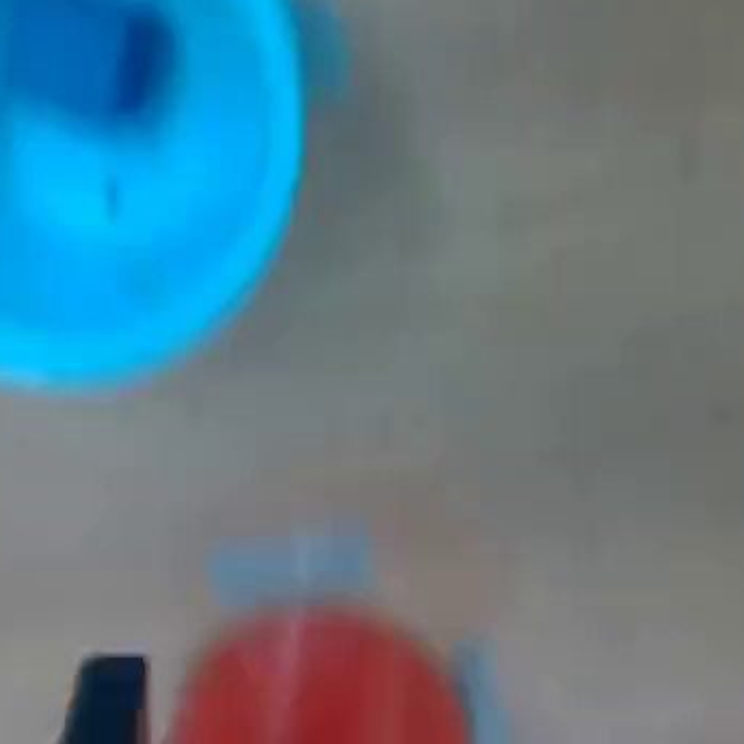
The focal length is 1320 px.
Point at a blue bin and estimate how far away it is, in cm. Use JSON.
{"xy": [42, 234], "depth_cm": 31.3}
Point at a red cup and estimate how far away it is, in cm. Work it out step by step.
Position in the image: (295, 673)
Edge pixels: (189, 674), (448, 674)
Size in the image = 448 - 189 = 259 px
Physical size ≈ 6.8 cm
Distance = focal length × physical size / size in the image = 1320 × 6.8 / 259 = 34.7 cm
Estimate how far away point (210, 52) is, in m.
0.301
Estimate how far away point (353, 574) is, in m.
0.342
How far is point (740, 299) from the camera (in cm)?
30.7
